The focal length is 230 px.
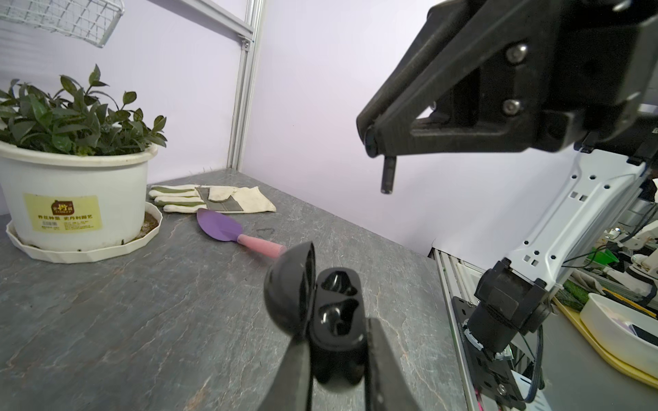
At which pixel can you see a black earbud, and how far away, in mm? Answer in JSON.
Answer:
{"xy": [387, 174], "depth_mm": 118}

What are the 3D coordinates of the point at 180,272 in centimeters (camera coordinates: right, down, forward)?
(-23.1, 9.9, 34.9)

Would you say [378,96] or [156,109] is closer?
[378,96]

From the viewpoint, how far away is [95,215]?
12.00 inches

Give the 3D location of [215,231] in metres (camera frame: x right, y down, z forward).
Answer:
(-0.229, 0.052, 0.448)

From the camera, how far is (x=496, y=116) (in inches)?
4.47

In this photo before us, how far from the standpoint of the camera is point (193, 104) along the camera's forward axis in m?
0.61

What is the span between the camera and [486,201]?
2.141 ft

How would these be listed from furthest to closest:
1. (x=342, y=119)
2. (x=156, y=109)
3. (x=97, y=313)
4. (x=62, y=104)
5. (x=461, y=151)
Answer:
(x=342, y=119) → (x=156, y=109) → (x=62, y=104) → (x=97, y=313) → (x=461, y=151)

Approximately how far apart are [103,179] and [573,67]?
0.44 meters

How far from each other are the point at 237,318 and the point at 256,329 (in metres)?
0.03

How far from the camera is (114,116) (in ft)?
1.07

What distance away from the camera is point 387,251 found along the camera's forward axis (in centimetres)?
60.7

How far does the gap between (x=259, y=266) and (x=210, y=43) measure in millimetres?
560

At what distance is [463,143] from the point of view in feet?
0.37

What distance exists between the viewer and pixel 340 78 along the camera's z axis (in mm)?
673

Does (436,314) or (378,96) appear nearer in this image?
(378,96)

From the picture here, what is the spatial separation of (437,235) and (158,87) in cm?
81.4
